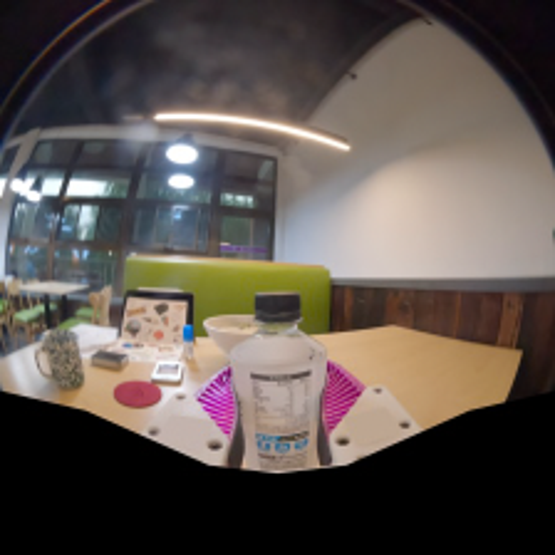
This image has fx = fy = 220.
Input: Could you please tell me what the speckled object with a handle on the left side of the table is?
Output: It is a mug with a speckled pattern.
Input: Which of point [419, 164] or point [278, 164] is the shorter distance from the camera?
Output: Point [419, 164] sits closer.
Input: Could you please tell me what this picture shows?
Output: It shows a wooden table in a café-like room, with a bottle close to the camera and several other items such as a bowl and a mug around it.
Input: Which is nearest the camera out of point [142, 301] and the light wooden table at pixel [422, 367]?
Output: The light wooden table at pixel [422, 367] is nearer the lens.
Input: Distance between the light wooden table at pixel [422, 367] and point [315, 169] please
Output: About 2.29 metres, straight-line.
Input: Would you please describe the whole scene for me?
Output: The view is a wide, rounded one of an indoor seating area with a green bench, a white wall with wood panelling below, and large dark-framed windows. A light wooden table in front holds various items, and bright lamps hang from a dark ceiling. Another table with chairs can be seen off to the left.
